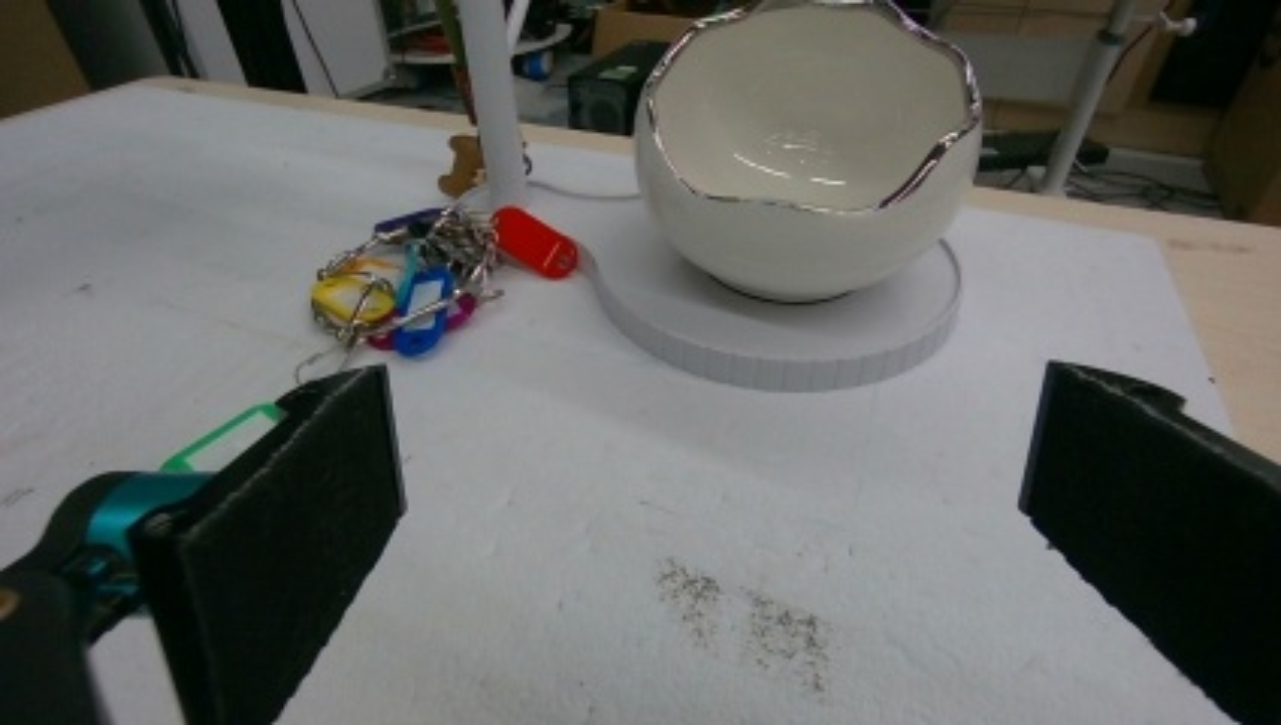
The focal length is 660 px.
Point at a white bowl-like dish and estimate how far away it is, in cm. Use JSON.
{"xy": [811, 113], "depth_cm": 29.9}
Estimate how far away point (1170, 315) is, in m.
0.290
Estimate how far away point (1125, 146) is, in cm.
215.9
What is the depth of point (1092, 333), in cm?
28.0
